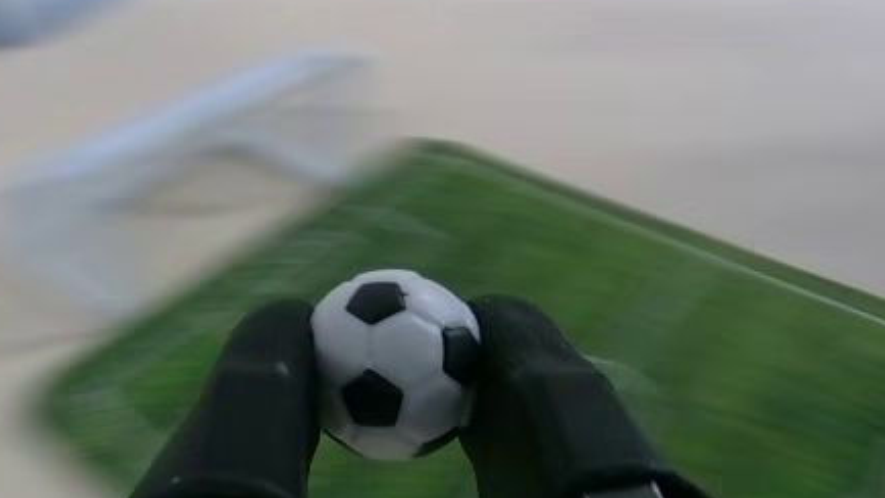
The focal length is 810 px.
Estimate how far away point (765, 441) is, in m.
0.20
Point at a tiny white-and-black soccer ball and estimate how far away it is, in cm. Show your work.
Location: (396, 366)
Edge pixels: (395, 270), (395, 460)
Apparent span = 460 - 270 = 190 px
Physical span ≈ 2.2 cm
Distance = focal length × physical span / apparent span = 810 × 2.2 / 190 = 9.4 cm
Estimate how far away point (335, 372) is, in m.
0.09
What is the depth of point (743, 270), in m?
0.26
